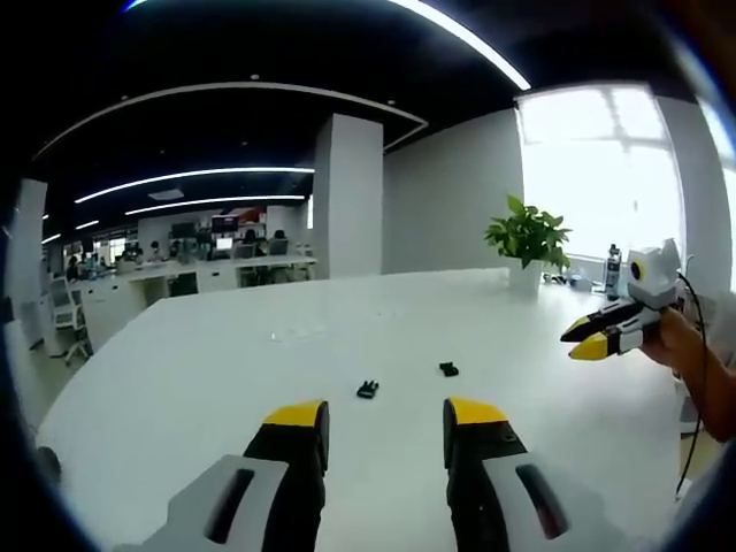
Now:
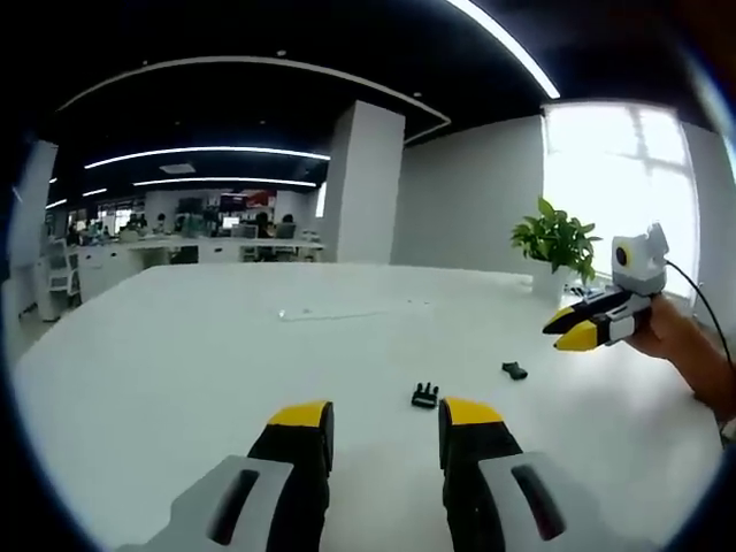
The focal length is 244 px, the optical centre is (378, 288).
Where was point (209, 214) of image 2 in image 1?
[202, 236]
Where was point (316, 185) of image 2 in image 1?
[305, 198]
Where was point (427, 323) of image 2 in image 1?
[389, 331]
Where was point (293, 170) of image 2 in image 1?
[281, 185]
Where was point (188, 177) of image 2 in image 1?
[177, 202]
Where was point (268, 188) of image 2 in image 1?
[257, 204]
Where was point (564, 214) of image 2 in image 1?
[534, 209]
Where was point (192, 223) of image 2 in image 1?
[186, 247]
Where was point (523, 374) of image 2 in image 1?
[456, 369]
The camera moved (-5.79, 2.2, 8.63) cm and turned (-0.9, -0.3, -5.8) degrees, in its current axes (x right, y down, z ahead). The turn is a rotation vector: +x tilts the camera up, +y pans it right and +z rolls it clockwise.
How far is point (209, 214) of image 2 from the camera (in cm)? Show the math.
In image 1: (202, 236)
Lens distortion: too large to triangulate
Depth by eye ≈ 384.7 cm
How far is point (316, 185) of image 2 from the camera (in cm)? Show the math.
In image 1: (305, 198)
Lens distortion: too large to triangulate
Depth by eye ≈ 515.4 cm
